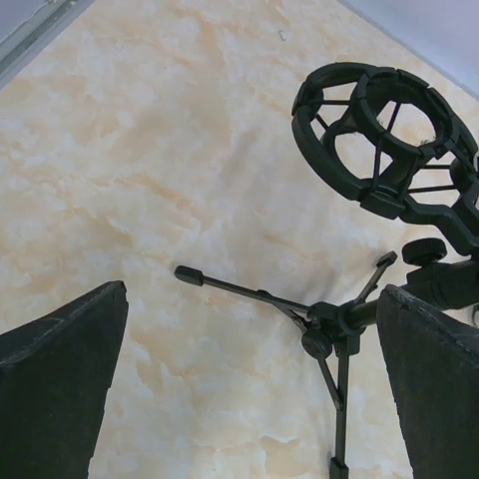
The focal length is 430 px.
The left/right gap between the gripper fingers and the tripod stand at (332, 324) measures 56 millimeters to the right.
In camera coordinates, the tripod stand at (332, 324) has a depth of 286 millimeters.
